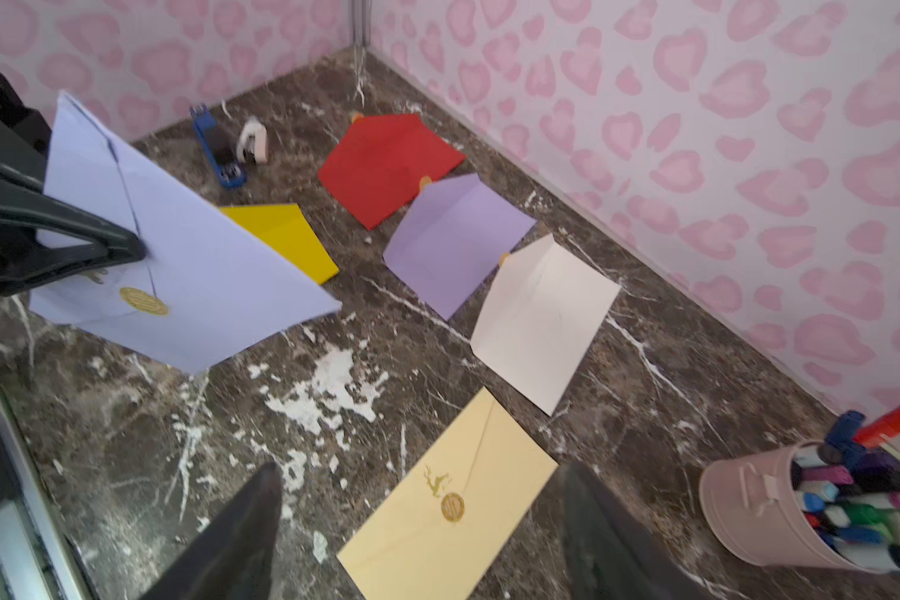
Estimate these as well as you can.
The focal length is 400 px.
Aiming the end effector at the round gold seal @ column 452, row 505 requires, in the camera image, a move down.
The horizontal offset in the image from the tool tip to the round gold seal @ column 452, row 505 is 33mm right.
Along where the gripper points, the separation between its tips and the round gold seal @ column 452, row 505 is 199mm.
The yellow envelope @ column 420, row 552 lies ahead of the gripper tips, along the gripper axis, by 165mm.
